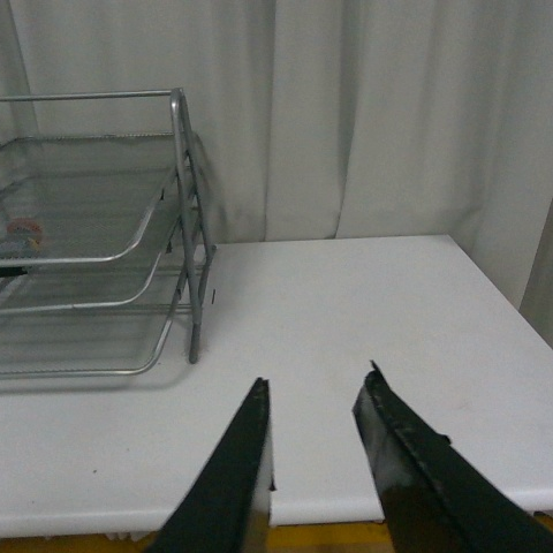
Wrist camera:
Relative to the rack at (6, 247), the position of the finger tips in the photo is lower.
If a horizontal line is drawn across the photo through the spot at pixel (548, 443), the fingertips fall above it.
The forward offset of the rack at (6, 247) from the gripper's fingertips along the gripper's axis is 32.1 cm.
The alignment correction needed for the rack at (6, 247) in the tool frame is 25.3 cm left and 12.2 cm down.
